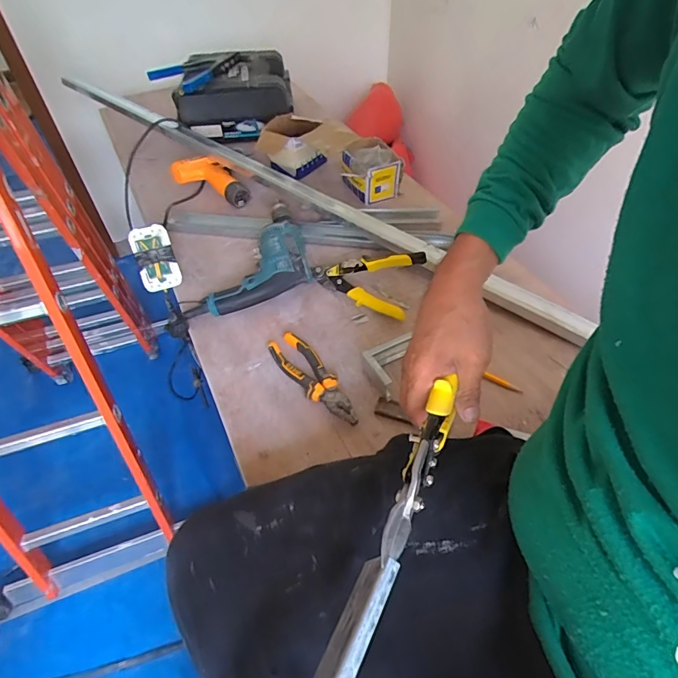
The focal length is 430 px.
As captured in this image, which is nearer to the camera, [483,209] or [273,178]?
[483,209]

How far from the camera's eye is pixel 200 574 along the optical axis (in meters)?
0.401

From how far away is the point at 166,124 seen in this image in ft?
3.447

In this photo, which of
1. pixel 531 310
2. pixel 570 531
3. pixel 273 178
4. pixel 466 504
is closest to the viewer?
pixel 570 531

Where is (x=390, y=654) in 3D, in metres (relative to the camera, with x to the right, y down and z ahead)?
(0.042, 0.258, 0.353)

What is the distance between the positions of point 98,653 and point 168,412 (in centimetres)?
59.0

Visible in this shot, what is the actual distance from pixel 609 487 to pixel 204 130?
1162mm

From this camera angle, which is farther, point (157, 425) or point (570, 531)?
point (157, 425)

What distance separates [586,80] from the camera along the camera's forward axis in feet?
1.179

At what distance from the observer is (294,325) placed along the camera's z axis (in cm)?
71.7

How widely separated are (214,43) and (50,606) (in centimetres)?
145.2

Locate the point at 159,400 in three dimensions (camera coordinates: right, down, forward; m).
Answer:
(-0.624, 0.213, 1.503)

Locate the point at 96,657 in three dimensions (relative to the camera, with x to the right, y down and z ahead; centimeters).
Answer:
(-54.0, 70.9, 96.5)

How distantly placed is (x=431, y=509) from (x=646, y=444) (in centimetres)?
20.5

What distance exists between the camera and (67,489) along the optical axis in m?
1.190

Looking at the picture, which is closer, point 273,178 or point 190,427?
point 273,178

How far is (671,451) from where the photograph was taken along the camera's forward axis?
0.214 meters

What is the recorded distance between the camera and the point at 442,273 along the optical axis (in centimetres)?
41.5

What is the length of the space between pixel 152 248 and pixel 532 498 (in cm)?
69.9

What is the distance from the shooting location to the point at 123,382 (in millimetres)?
1431

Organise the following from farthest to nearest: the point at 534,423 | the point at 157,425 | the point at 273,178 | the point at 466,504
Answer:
the point at 157,425 > the point at 273,178 > the point at 534,423 > the point at 466,504

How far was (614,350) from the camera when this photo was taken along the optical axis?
0.260m

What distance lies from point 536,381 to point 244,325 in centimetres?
46.3
